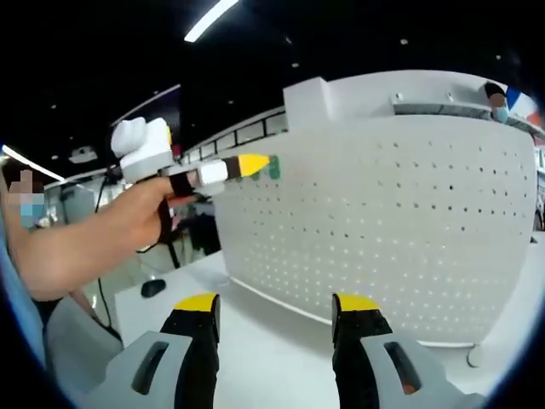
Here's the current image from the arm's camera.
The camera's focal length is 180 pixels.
Q: Is the spot at (240, 131) nearer to the point the photo was taken from than the spot at (161, 290)? Answer yes or no.
A: no
Q: For this image, determine the depth of the counter @ (281, 328).
A: about 319mm
Q: Checking: how far is the spot at (298, 313) from my camera right now?
A: about 358mm
Q: Please give distance of the spot at (298, 313) from the spot at (161, 290).
A: about 427mm
Q: distance camera the spot at (197, 247)
A: about 2788mm
Q: So how far away from us is the spot at (281, 250) in this picture?
A: about 356mm
